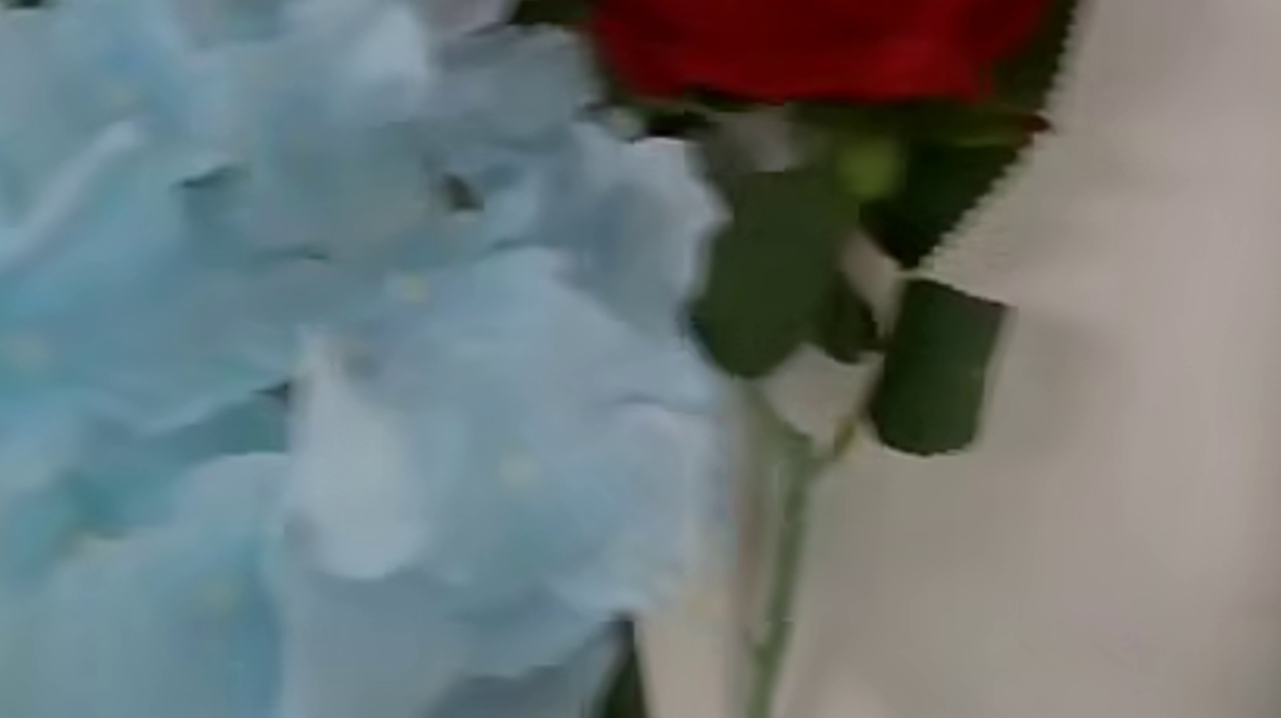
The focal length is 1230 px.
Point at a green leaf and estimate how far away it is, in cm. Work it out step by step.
Location: (938, 357)
Opposite edges: (885, 356), (981, 383)
Size in pixels = sqrt((981 - 885)^2 + (383 - 356)^2) = 100 px
Actual size: about 2.0 cm
Distance = focal length * actual size / size in pixels = 1230 * 2.0 / 100 = 24.6 cm
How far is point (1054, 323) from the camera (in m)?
0.250
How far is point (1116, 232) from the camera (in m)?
0.240
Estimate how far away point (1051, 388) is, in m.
0.255
